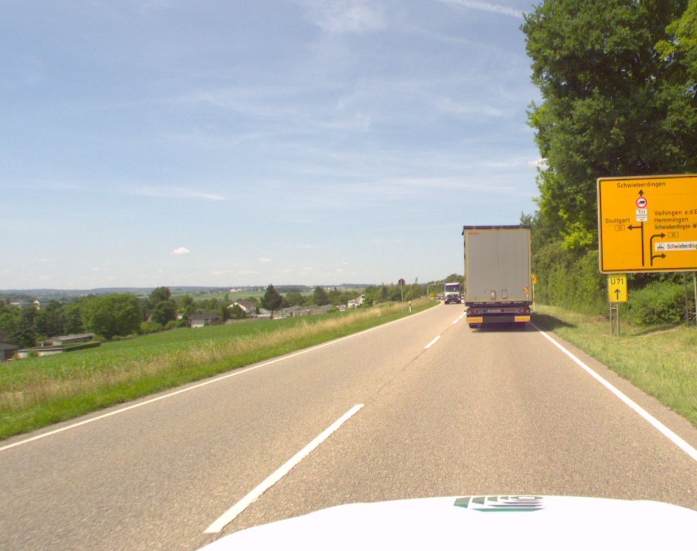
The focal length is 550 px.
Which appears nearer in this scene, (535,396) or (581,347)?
(535,396)

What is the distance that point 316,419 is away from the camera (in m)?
7.08

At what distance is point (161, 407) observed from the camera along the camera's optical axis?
9288 mm

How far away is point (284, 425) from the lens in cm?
684

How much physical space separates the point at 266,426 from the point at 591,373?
5815mm

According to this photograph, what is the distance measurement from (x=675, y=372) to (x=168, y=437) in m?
7.49

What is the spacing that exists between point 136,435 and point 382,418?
9.73 ft

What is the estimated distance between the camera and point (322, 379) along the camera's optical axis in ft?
35.2

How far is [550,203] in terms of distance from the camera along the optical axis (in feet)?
117

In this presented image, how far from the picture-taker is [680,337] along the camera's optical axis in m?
13.4

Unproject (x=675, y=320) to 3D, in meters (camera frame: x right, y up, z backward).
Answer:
(11.16, -1.50, -16.71)

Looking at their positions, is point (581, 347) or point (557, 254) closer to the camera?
point (581, 347)

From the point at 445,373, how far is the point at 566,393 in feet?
9.39

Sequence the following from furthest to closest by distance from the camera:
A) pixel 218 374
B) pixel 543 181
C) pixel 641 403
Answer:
pixel 543 181, pixel 218 374, pixel 641 403

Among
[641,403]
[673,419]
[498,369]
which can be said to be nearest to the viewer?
[673,419]

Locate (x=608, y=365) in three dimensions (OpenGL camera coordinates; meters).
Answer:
(5.03, -1.73, -9.79)

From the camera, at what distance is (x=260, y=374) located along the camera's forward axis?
40.8ft

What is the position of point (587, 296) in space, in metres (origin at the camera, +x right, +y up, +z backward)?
(13.93, -1.19, -29.69)

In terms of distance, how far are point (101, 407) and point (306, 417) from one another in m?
4.22

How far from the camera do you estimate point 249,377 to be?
39.7 feet

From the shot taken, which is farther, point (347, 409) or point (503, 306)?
point (503, 306)

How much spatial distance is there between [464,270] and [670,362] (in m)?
10.5

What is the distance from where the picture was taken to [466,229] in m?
19.6
